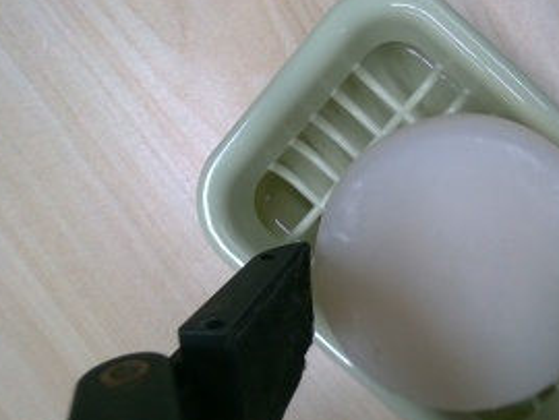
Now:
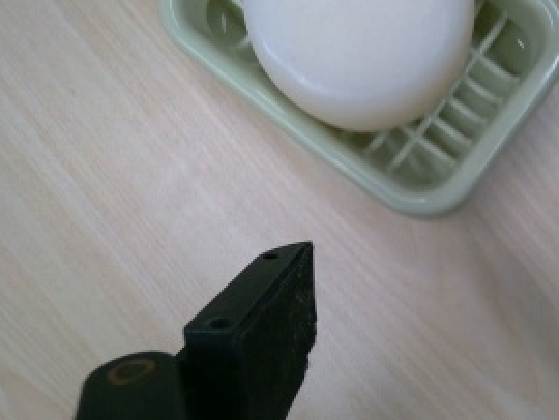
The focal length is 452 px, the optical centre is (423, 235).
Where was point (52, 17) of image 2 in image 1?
[66, 154]
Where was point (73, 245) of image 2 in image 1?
hidden
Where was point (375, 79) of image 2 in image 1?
[483, 389]
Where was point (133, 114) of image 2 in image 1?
[158, 276]
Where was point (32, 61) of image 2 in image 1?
[40, 202]
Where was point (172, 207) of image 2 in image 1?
hidden
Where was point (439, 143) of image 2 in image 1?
hidden
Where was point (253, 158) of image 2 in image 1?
hidden
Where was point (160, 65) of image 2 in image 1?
[193, 224]
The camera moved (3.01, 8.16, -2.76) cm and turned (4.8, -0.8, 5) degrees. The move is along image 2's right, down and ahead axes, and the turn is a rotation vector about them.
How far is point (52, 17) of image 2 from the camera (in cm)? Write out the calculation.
Same point in image 1: (66, 154)
Lens distortion: small
Without the rotation = (66, 154) rotated by (-4.8, 0.8, -5) degrees = (75, 224)
Parallax in y = 224 − 17 = 207 px
Pixels from centre = 224 − 235 = -11 px
Depth = (focal length × move down − pixels from centre × move ahead) / parallax = (452 × 8.16 − (-11) × (-2.76)) / 207 = (3688.32 − 30.36) / 207 = 3657.96 / 207 = 17.7 cm
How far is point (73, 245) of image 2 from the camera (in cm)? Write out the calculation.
Same point in image 1: hidden, so can't triangulate
Estimated depth ≈ 18.2 cm
